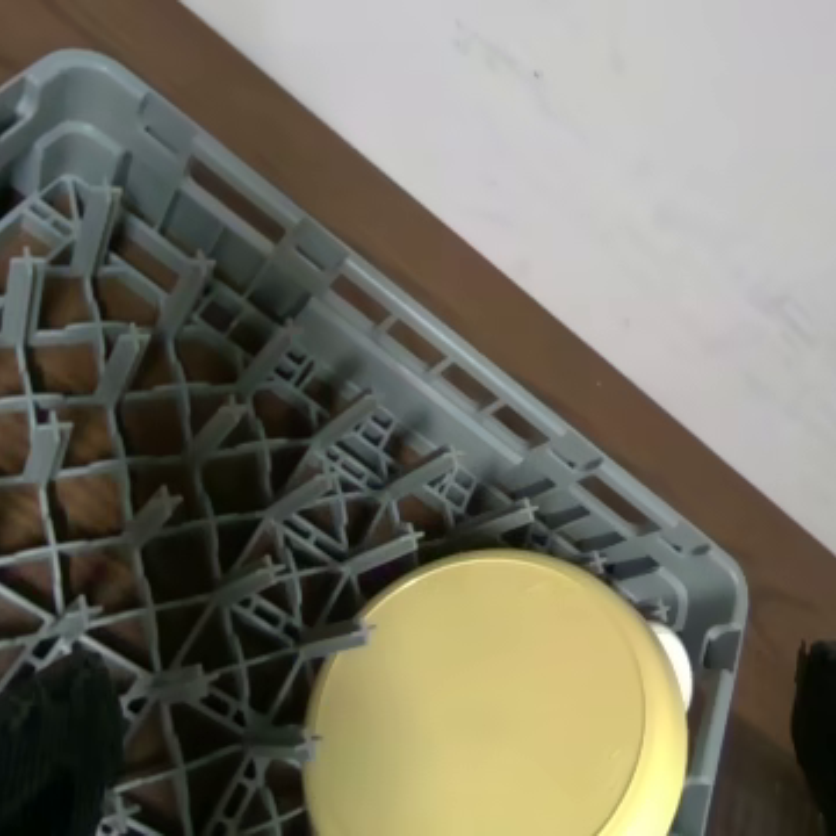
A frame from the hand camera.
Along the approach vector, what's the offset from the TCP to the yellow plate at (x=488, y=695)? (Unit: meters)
Approximately 0.18 m

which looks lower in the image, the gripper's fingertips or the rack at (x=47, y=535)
The gripper's fingertips

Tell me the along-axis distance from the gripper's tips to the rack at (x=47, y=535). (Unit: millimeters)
Approximately 230 mm

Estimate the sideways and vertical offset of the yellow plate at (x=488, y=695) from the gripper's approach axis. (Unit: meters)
Right by 0.02 m; down by 0.19 m

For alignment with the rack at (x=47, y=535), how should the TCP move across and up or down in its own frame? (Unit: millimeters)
Left by 194 mm; down by 138 mm

